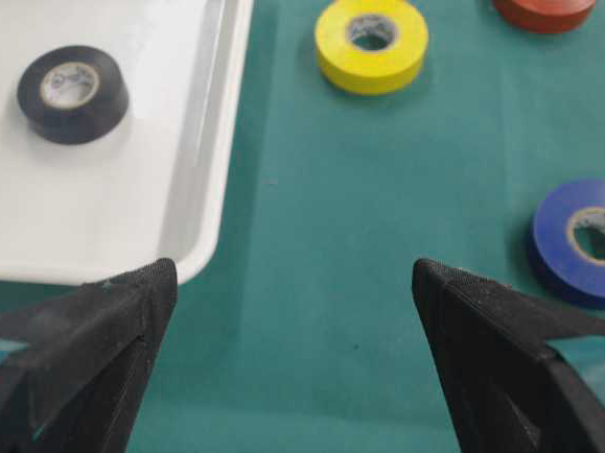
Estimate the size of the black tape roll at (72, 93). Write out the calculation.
Physical size ≈ 6.4 cm
Edges: (24, 112), (121, 78)
Apparent size = √((121 - 24)² + (112 - 78)²) = 103 px
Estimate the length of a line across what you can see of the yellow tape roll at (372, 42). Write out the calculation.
Physical size ≈ 7.2 cm
Edges: (318, 47), (426, 47)
Apparent size = 426 - 318 = 108 px
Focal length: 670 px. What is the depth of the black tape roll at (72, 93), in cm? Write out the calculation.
Distance = focal length × physical size / apparent size = 670 × 6.4 / 103 = 41.6 cm
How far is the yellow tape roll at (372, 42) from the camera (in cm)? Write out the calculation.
Distance = focal length × physical size / apparent size = 670 × 7.2 / 108 = 44.7 cm
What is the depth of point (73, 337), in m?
0.10
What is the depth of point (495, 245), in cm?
39.3
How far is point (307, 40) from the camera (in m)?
0.47
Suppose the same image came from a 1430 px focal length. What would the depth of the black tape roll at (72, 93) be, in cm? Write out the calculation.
Distance = focal length × physical size / apparent size = 1430 × 6.4 / 103 = 88.9 cm
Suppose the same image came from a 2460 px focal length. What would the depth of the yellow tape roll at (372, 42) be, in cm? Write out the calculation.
Distance = focal length × physical size / apparent size = 2460 × 7.2 / 108 = 164.0 cm
